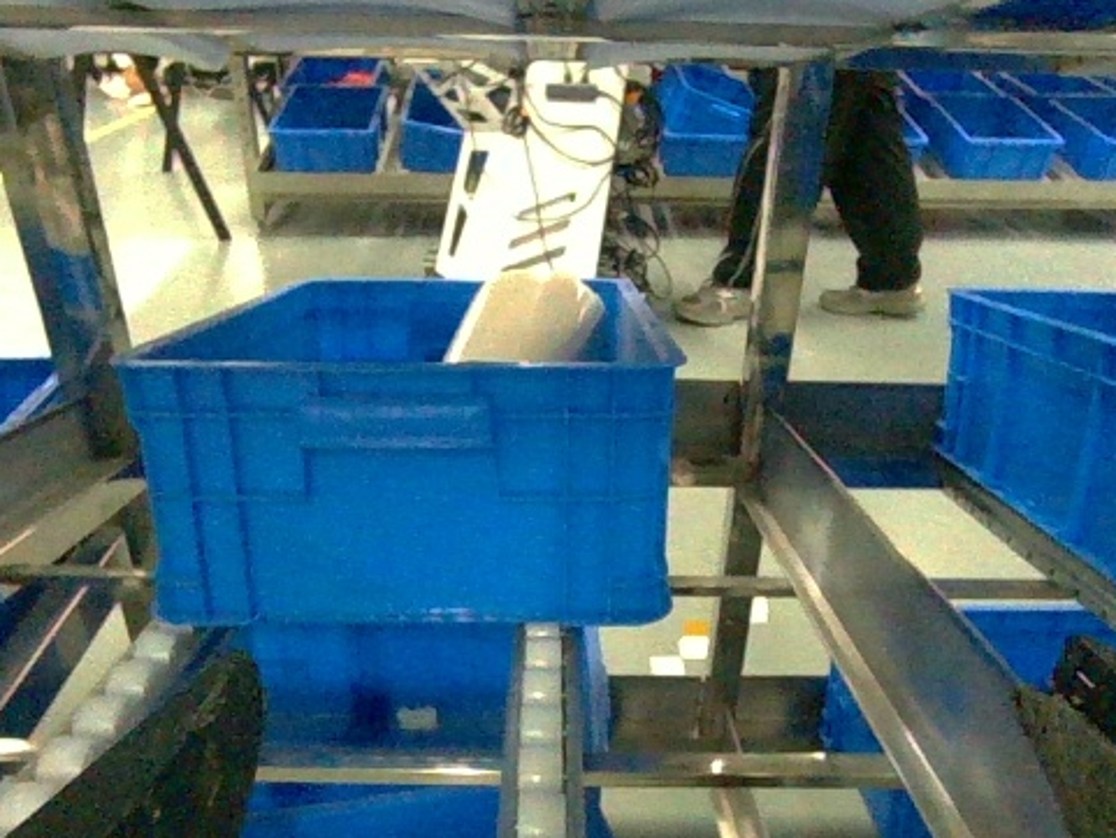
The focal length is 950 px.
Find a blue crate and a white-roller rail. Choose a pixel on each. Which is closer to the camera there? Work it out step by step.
Blue crate: pixel (397, 451), depth ≈ 53.0 cm
White-roller rail: pixel (541, 820), depth ≈ 43.3 cm
Comparison: 43.3 < 53.0
Closer: white-roller rail
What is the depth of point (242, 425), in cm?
52.3
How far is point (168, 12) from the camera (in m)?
0.592
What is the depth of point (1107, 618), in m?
0.645
